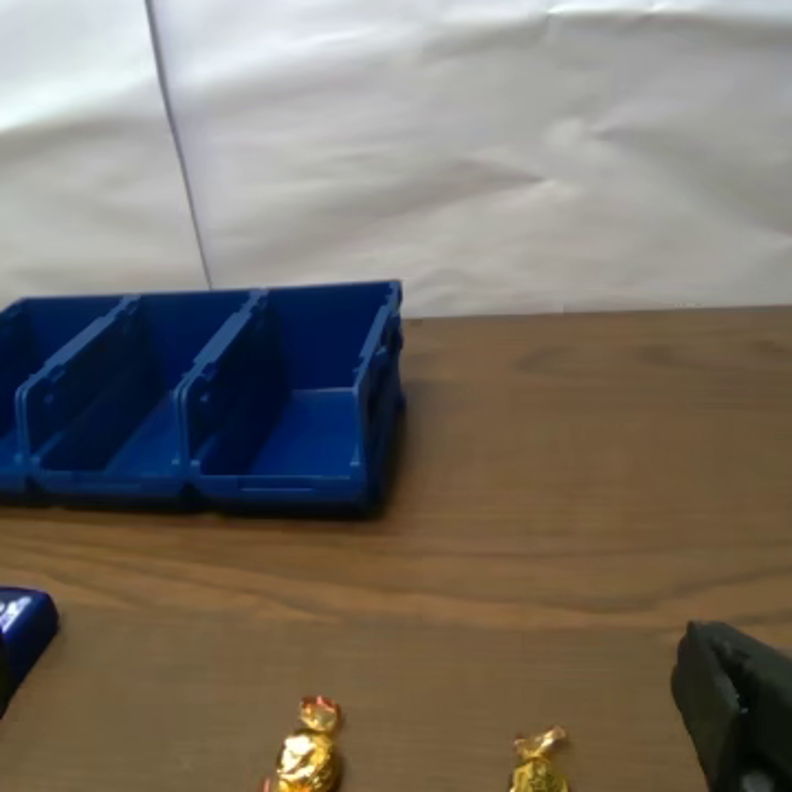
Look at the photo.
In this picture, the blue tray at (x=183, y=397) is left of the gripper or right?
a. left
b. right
a
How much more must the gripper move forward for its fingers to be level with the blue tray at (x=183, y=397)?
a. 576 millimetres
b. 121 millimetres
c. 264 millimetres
c
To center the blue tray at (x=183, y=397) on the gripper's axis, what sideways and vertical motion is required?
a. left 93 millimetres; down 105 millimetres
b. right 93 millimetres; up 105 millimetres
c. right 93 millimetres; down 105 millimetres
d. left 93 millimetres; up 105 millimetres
a
